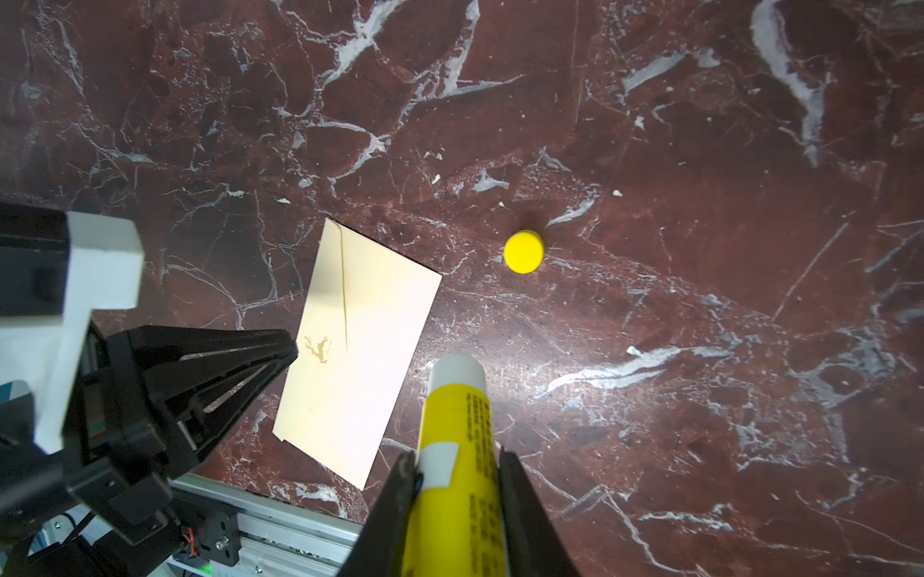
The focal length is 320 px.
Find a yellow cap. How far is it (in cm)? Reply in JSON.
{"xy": [524, 249], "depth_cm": 20.2}
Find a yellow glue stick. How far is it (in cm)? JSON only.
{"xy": [454, 545], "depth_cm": 6.3}
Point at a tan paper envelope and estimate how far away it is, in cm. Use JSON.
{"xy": [370, 291], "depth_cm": 26.9}
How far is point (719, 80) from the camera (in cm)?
17.4
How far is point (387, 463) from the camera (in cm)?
29.8
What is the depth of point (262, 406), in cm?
33.9
